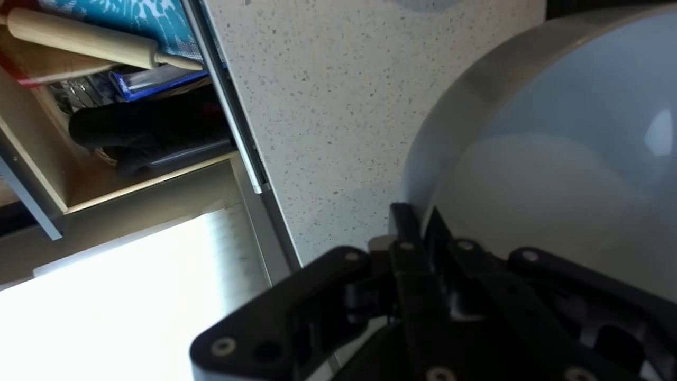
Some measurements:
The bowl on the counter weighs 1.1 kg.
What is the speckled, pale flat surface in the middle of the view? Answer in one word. Countertop
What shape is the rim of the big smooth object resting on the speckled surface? Round and curved
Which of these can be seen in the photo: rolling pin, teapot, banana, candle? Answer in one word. Pin
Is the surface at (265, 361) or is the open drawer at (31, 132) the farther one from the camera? The open drawer at (31, 132).
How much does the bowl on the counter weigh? The bowl on the counter weighs 1.1 kg.
